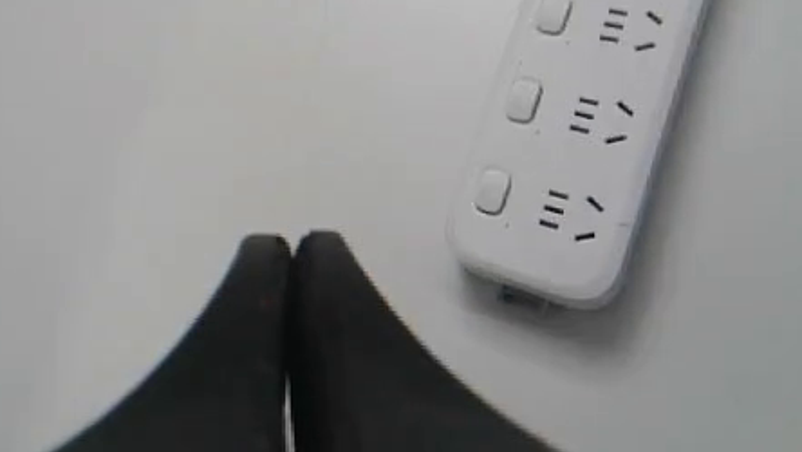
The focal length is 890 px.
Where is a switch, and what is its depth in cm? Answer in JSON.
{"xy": [526, 93], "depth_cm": 38.2}
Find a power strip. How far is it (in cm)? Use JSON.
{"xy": [553, 196], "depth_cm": 36.3}
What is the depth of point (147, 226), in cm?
46.8
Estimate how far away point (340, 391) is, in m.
0.077
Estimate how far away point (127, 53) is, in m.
0.517
